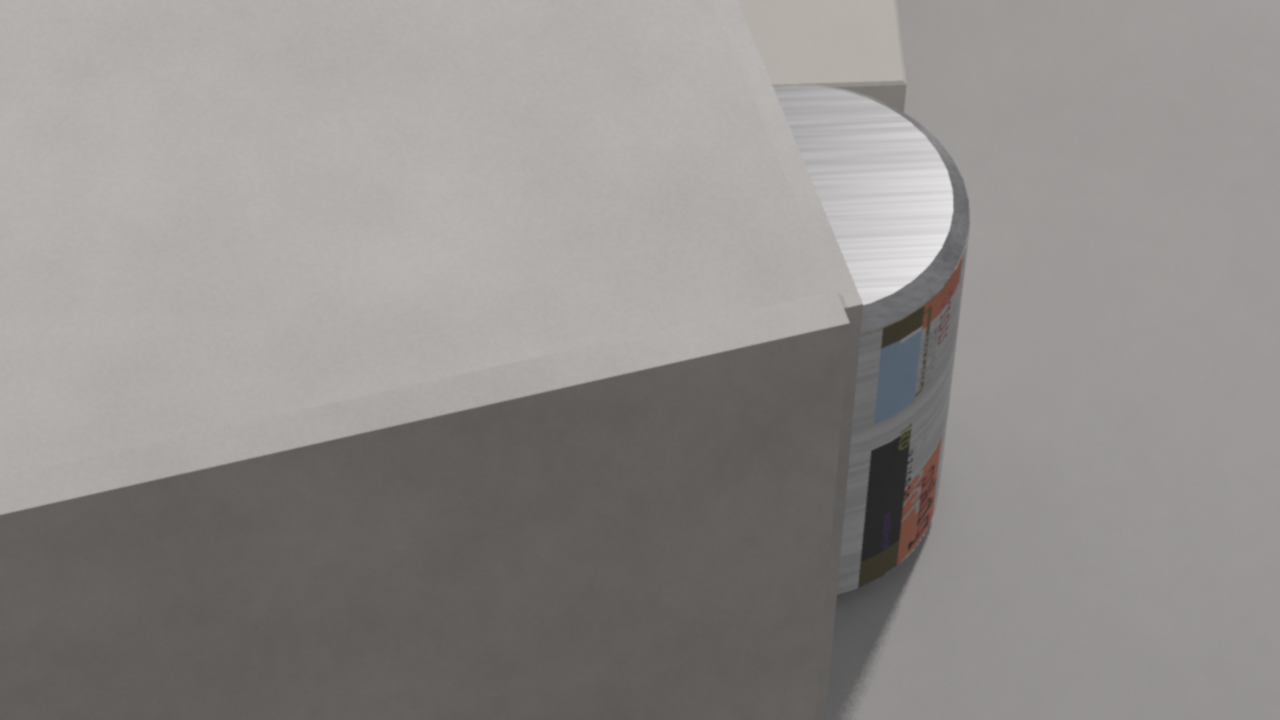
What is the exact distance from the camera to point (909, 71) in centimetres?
124.9

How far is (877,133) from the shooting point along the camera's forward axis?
1.091m

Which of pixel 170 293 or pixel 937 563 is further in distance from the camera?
pixel 937 563

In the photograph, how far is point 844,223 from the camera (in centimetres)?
107.5

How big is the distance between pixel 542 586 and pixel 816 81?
0.419 metres

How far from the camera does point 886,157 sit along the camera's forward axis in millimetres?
1087

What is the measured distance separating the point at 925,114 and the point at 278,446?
1.634 feet

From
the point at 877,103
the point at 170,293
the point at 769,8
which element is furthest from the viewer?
the point at 769,8

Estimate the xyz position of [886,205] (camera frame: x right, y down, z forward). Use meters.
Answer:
(0.055, -0.035, 1.079)

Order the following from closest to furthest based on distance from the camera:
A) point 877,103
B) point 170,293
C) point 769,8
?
point 170,293, point 877,103, point 769,8

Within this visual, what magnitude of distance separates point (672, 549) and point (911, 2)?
0.466m

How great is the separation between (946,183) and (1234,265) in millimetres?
153

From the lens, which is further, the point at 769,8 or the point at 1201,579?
the point at 769,8

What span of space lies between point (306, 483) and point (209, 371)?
2.4cm

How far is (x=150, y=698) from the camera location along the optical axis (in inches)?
31.83

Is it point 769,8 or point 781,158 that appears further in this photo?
point 769,8

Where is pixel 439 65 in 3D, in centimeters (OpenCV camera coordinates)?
(-3.4, -5.0, 81.7)

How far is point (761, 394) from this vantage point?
79.2 cm

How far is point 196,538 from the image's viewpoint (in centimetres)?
77.7

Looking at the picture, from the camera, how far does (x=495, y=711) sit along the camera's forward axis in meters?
0.843

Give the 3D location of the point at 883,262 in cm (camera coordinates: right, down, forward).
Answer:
(5.4, -2.2, 106.8)

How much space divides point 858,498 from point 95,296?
1.177 feet

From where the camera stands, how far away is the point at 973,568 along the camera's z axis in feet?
3.782
